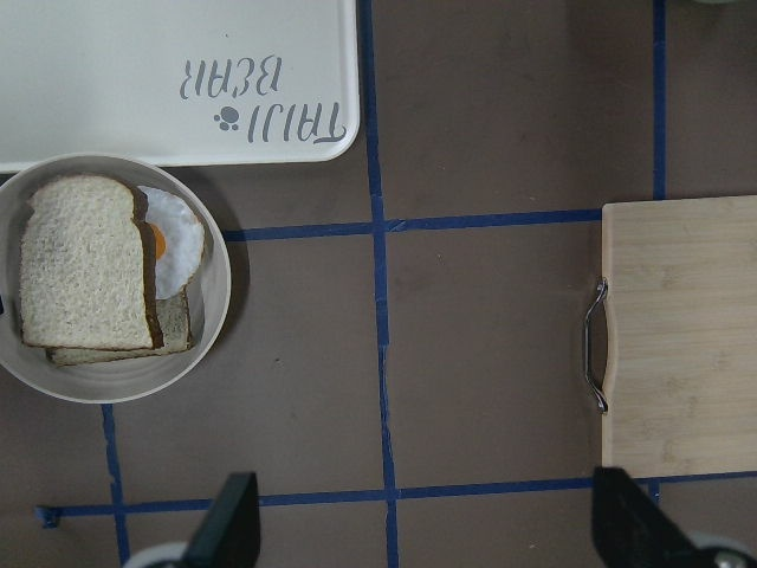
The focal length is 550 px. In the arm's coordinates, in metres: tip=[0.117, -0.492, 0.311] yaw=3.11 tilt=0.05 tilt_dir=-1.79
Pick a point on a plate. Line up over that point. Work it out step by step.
Plate: pixel (117, 386)
Going straight down, the gripper lands at: (393, 327)
Offset right in the picture ≈ -0.230 m
Offset up in the picture ≈ -0.040 m
Picture right, in the arm's axes = (cos(yaw), sin(yaw)) = (cos(3.11), sin(3.11)) = (-1.000, 0.032)
Picture up, in the arm's axes = (-sin(yaw), cos(yaw)) = (-0.032, -1.000)
Move = offset right × picture right + offset up × picture up = -0.230 × (-1.000, 0.032) + (-0.040) × (-0.032, -1.000) = (0.231, 0.033) m
Target = tip + move = (0.117, -0.492) + (0.231, 0.033) = (0.348, -0.459) m
Distance to move = √(0.231² + 0.033²) = 0.233 m
Lined up before the move (within 0.02 m)? 0.233 ≥ 0.02, so no
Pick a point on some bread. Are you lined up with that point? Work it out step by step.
Bread: pixel (83, 262)
Going straight down, the gripper lands at: (393, 327)
Offset right in the picture ≈ -0.242 m
Offset up in the picture ≈ 0.063 m
Picture right, in the arm's axes = (cos(yaw), sin(yaw)) = (cos(3.11), sin(3.11)) = (-1.000, 0.032)
Picture up, in the arm's axes = (-sin(yaw), cos(yaw)) = (-0.032, -1.000)
Move = offset right × picture right + offset up × picture up = -0.242 × (-1.000, 0.032) + 0.063 × (-0.032, -1.000) = (0.240, -0.071) m
Target = tip + move = (0.117, -0.492) + (0.240, -0.071) = (0.357, -0.563) m
Distance to move = √(0.240² + (-0.071)²) = 0.250 m
Lined up (within 0.02 m)? 0.250 ≥ 0.02, so no
